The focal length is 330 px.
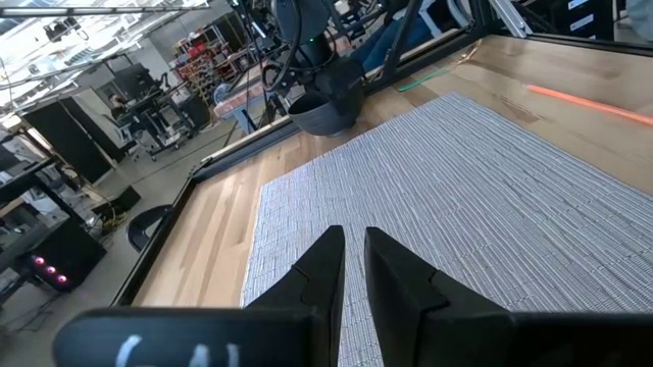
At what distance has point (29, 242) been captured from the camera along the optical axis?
10.078 feet

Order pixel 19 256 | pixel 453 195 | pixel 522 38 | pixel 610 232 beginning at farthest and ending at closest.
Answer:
pixel 19 256 → pixel 522 38 → pixel 453 195 → pixel 610 232

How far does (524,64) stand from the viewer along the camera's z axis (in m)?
0.496

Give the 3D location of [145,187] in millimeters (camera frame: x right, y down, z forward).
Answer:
(-2131, 6, 3812)

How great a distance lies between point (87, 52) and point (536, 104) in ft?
17.582

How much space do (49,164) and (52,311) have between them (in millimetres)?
1579

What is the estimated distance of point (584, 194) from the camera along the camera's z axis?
267mm

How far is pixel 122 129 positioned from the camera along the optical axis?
4215mm

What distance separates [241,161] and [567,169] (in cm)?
64.6

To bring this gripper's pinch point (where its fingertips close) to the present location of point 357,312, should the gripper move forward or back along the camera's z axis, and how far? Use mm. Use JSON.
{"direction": "forward", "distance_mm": 170}

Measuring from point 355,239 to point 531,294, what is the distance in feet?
0.569

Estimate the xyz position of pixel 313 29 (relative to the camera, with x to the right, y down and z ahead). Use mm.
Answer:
(-19, -195, 406)

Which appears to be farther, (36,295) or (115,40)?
(115,40)

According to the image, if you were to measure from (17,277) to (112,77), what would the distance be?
2558 millimetres

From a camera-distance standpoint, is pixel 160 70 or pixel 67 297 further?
pixel 160 70

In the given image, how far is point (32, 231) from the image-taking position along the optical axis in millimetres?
3295

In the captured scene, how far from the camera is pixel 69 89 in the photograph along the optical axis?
4250mm

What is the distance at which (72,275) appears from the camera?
3112 millimetres

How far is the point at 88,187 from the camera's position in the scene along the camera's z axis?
3.767 m

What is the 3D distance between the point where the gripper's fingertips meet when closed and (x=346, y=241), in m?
0.257

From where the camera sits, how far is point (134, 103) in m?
4.326

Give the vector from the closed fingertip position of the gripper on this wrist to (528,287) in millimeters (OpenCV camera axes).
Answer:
(129, 52, 119)

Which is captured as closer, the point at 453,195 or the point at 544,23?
the point at 453,195

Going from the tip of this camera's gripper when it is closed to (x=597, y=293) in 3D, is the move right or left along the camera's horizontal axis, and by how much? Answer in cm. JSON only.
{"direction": "right", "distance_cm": 15.9}

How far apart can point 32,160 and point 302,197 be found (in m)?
4.333

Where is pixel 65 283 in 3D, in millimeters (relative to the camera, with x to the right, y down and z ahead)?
(-2483, 920, 3081)

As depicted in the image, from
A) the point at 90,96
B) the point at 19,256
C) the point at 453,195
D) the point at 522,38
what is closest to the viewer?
the point at 453,195
